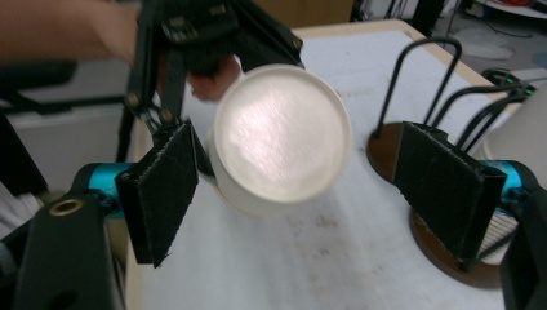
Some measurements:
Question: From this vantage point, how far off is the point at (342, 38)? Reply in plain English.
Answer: The point at (342, 38) lies at roughly 55.8cm from the camera.

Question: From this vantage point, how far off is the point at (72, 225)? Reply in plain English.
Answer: The point at (72, 225) lies at roughly 6.0cm from the camera.

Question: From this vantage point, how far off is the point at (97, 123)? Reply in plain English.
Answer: The point at (97, 123) lies at roughly 127.8cm from the camera.

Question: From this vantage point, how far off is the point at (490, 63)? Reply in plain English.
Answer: The point at (490, 63) lies at roughly 185.0cm from the camera.

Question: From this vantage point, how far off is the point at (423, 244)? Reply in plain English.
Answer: The point at (423, 244) lies at roughly 25.7cm from the camera.

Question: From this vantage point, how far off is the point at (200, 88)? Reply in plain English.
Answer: The point at (200, 88) lies at roughly 22.0cm from the camera.

